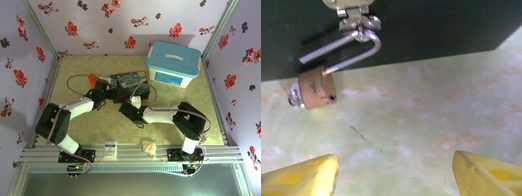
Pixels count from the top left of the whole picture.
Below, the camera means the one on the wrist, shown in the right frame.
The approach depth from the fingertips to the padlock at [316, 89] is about 0.039 m.
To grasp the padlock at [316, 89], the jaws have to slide left.
